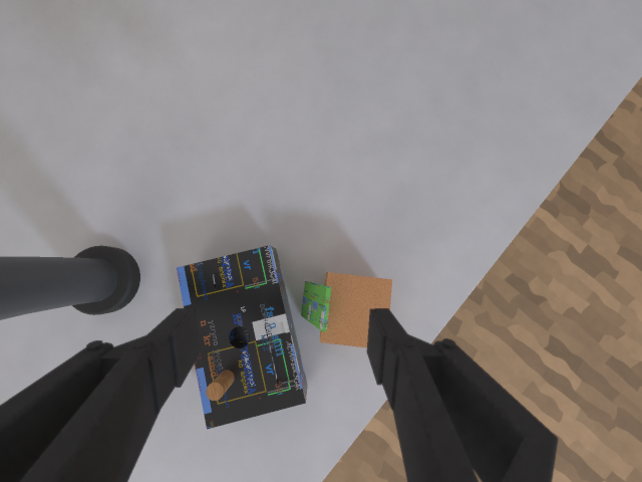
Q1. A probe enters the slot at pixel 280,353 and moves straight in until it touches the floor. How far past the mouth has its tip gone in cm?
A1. approximately 0.5 centimetres

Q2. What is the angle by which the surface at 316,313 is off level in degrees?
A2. approximately 74 deg

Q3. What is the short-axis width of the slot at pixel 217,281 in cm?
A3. approximately 0.9 centimetres

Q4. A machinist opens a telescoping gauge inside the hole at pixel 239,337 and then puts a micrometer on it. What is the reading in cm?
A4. approximately 2.5 centimetres

